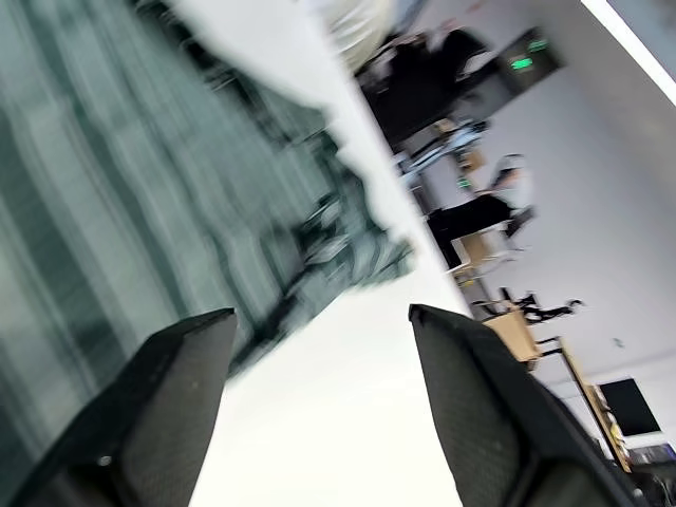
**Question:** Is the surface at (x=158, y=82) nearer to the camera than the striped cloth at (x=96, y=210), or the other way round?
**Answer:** That would be the striped cloth at (x=96, y=210).

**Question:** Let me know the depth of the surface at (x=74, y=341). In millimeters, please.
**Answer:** About 120 mm from the camera.

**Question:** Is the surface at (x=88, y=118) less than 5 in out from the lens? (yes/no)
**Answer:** No

